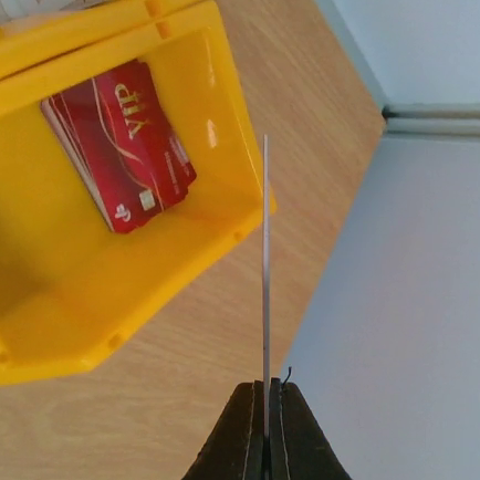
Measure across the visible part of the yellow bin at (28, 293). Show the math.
Real size ~ 15.1 cm
Edges: (86, 10), (86, 369)
Size in pixels = 369 - 10 = 359 px
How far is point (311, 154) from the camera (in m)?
0.404
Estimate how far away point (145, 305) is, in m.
0.215
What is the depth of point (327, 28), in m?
0.386
